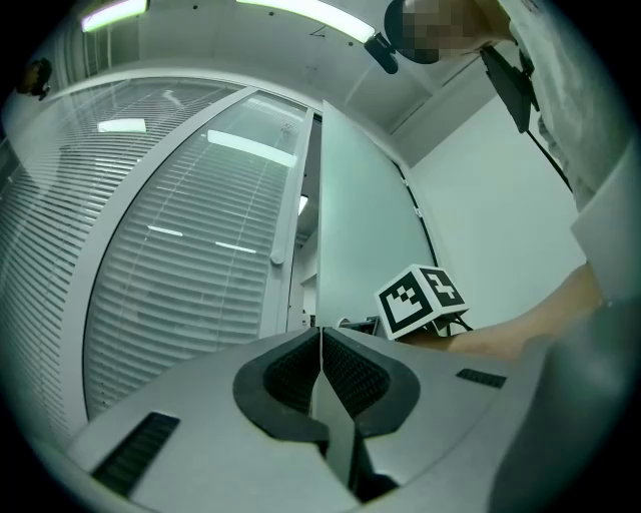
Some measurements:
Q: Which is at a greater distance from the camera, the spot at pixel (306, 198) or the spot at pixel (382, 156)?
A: I'd go with the spot at pixel (306, 198).
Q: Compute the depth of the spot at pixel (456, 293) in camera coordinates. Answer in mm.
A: Roughly 144 millimeters.
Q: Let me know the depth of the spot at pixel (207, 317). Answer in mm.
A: Close to 240 millimeters.
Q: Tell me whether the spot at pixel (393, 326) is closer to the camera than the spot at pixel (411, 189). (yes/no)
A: yes
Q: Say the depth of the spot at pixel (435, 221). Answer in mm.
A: Somewhere near 1060 millimeters.
